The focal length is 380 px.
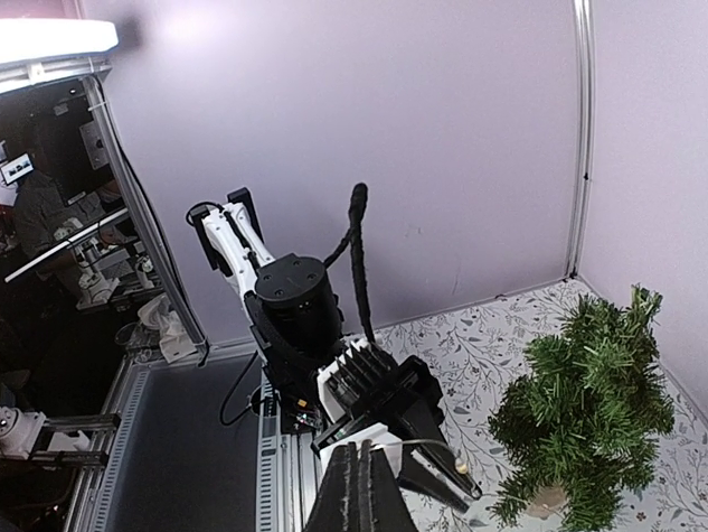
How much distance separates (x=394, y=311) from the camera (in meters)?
0.967

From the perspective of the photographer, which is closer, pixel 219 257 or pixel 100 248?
pixel 219 257

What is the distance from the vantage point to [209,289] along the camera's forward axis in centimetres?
86.6

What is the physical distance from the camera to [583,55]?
653 mm

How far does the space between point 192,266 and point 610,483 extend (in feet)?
2.845

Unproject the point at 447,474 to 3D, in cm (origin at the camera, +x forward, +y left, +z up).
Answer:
(21.5, -6.0, -13.3)

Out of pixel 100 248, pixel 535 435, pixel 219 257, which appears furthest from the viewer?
pixel 100 248

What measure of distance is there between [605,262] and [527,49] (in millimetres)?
543

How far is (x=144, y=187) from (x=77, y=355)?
2400 mm

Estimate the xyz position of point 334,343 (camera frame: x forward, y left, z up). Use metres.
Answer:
(0.303, 0.015, -0.062)

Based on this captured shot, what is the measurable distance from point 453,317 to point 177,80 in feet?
2.622

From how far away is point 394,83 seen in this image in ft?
2.233

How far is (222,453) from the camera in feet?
2.185

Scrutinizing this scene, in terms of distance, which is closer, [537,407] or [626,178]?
[537,407]

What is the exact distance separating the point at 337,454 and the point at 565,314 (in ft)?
2.937

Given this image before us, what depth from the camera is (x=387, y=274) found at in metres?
0.906

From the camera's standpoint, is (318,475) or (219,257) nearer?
(219,257)

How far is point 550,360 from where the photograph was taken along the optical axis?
0.336 metres

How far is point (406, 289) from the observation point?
3.068 ft

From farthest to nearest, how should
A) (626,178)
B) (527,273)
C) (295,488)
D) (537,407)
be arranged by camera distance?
(527,273) > (626,178) > (295,488) > (537,407)

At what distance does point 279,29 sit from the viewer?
602 millimetres

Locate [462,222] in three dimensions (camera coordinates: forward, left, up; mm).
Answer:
(858, -251, 101)

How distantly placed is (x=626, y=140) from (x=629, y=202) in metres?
0.136
